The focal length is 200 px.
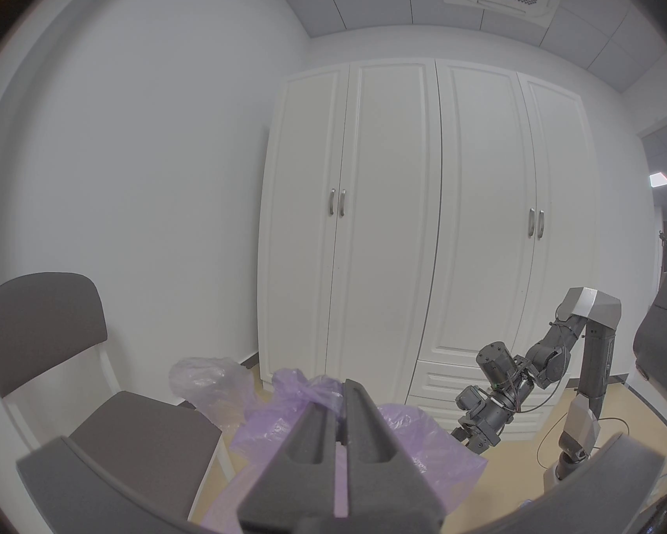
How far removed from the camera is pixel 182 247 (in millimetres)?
762

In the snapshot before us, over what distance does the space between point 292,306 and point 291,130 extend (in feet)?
2.757

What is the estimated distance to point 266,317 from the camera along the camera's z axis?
3.200 feet

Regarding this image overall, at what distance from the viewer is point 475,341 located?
66.4 cm

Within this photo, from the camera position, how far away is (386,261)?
2.505 ft

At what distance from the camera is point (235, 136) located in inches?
36.27

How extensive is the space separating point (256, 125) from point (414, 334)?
1408 millimetres

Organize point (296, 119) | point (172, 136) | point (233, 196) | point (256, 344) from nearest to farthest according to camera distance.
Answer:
point (172, 136) < point (296, 119) < point (233, 196) < point (256, 344)

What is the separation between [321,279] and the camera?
2.821 ft

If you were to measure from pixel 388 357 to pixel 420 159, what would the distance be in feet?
2.645

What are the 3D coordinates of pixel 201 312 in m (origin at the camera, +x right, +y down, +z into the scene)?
(-0.660, 0.221, 0.888)

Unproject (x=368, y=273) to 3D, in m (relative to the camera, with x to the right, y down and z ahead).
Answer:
(0.138, 0.026, 0.789)

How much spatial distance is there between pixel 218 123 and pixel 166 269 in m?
0.739

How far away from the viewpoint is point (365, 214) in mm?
778

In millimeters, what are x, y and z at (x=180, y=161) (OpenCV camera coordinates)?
(-645, -453, 676)

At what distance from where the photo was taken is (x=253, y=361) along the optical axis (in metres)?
1.291

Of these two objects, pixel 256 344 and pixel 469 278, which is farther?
pixel 256 344

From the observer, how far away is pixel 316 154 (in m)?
0.824

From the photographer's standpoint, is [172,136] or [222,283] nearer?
[172,136]

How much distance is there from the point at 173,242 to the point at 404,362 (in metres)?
1.096

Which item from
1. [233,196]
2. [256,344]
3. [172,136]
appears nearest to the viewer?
[172,136]

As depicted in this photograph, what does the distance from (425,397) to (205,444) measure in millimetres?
839

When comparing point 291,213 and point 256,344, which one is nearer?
point 291,213
